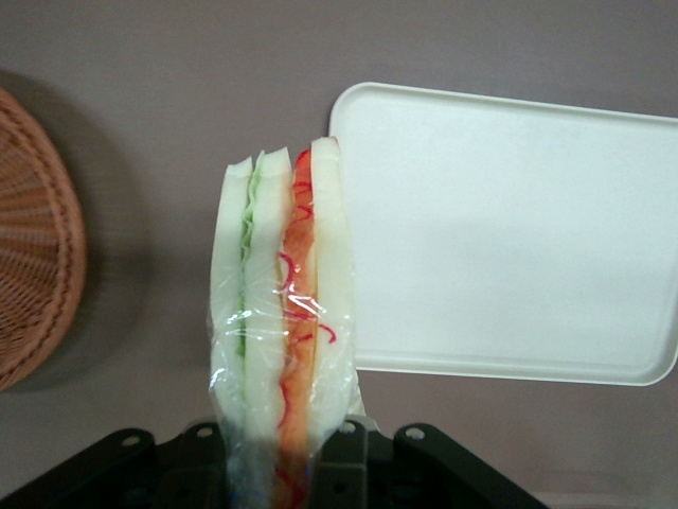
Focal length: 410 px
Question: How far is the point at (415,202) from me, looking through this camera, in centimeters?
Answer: Around 38.5 cm.

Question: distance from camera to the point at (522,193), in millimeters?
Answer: Around 389 mm.

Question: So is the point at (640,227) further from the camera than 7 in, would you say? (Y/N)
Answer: Y.

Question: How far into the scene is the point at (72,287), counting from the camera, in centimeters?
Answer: Around 32.5 cm.

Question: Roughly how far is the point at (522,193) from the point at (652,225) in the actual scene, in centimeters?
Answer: Around 13.7 cm.

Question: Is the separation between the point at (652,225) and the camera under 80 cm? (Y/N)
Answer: Y.

